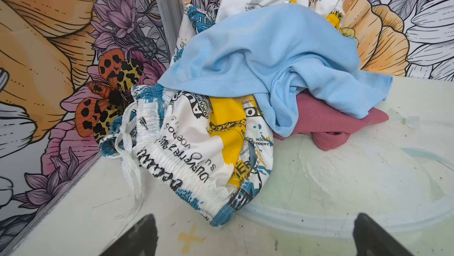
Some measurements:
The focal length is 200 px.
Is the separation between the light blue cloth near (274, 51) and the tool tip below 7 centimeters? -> no
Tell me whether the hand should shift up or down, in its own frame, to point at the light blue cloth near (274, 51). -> up
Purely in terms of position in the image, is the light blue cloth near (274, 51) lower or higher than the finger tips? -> higher
